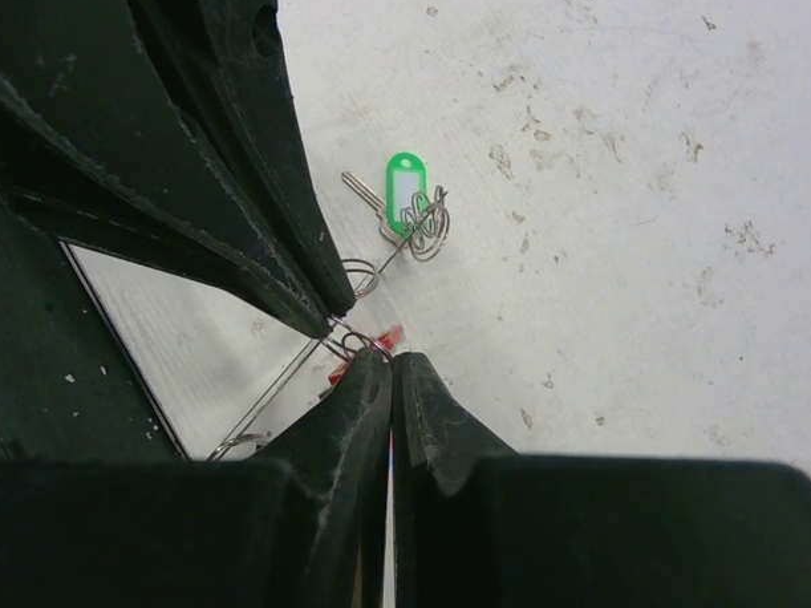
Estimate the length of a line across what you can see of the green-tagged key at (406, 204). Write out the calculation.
True span ≈ 4.8 cm
Edges: (406, 153), (406, 235)
Span in the image = 235 − 153 = 82 px
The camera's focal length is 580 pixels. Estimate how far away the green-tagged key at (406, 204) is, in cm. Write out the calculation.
Distance from the camera = focal length × true span / span in the image = 580 × 4.8 / 82 = 34.0 cm
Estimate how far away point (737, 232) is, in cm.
36.7
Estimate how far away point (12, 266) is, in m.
0.272
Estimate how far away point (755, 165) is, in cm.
37.9
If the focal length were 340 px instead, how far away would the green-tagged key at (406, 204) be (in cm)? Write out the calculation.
Distance from the camera = focal length × true span / span in the image = 340 × 4.8 / 82 = 19.9 cm
